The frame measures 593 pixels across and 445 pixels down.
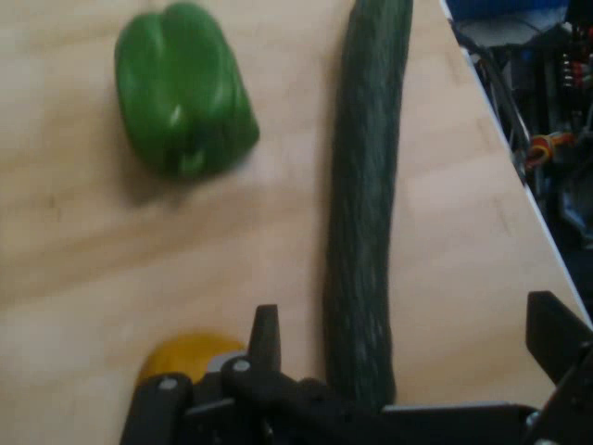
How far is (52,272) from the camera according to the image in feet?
1.021

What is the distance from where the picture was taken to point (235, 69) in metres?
0.288

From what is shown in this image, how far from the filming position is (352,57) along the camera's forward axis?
0.326 meters

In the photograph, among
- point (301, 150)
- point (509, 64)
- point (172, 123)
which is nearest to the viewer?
point (172, 123)

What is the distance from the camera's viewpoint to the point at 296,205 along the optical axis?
0.328 meters

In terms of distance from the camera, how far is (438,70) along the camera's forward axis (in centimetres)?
35.6

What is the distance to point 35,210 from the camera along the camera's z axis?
32.1 cm

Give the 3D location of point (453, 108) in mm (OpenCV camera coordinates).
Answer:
(97, -70, 349)

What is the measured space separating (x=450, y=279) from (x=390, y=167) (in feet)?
0.240

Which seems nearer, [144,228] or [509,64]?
[144,228]

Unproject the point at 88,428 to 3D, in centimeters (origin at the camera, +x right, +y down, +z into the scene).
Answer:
(-10.7, 10.6, 28.9)

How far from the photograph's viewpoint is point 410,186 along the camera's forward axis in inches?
13.17

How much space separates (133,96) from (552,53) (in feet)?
1.863

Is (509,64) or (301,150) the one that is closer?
(301,150)

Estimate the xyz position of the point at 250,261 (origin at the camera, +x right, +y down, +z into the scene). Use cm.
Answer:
(-2.6, 2.3, 31.8)

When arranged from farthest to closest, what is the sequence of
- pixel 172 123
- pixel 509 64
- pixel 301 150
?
pixel 509 64 > pixel 301 150 > pixel 172 123

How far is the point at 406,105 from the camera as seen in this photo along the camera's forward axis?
350mm

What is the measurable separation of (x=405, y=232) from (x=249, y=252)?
0.091m

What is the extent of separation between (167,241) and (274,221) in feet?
0.204

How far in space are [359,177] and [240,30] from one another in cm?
13.1

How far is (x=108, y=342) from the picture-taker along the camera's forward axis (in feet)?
0.991

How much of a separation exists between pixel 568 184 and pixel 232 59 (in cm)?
50.6
